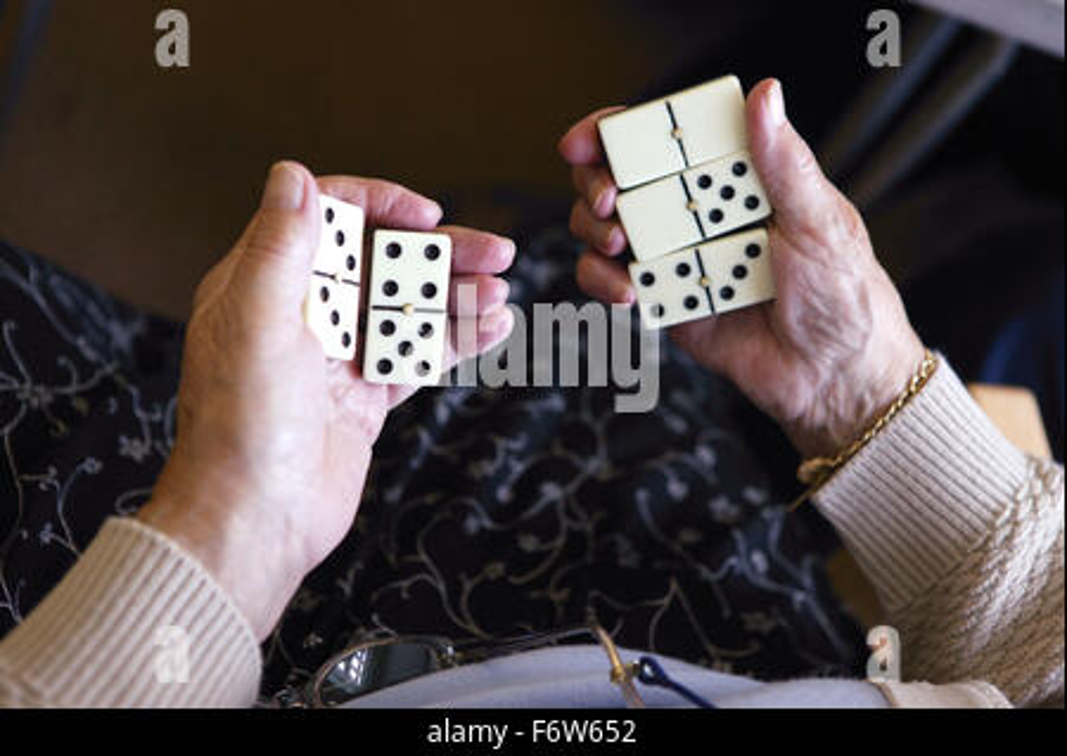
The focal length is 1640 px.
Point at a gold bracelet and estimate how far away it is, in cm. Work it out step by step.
Location: (835, 463)
Opposite edges: (790, 505), (935, 363)
Apparent size = sqrt((935 - 790)^2 + (505 - 363)^2) = 203 px
Actual size: about 6.9 cm
Distance = focal length * actual size / apparent size = 1640 * 6.9 / 203 = 55.7 cm
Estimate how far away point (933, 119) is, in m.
0.700
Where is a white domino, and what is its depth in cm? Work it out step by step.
Location: (337, 280)
Opposite edges: (333, 359), (340, 202)
Apparent size = sqrt((340 - 333)^2 + (359 - 202)^2) = 157 px
Actual size: about 4.7 cm
Distance = focal length * actual size / apparent size = 1640 * 4.7 / 157 = 49.1 cm
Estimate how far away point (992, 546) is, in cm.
53.7
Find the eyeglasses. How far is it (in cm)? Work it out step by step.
Location: (437, 657)
Opposite edges: (276, 700), (641, 667)
Apparent size = sqrt((641 - 276)^2 + (700 - 667)^2) = 366 px
Actual size: about 10.8 cm
Distance = focal length * actual size / apparent size = 1640 * 10.8 / 366 = 48.4 cm
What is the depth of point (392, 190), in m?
0.503
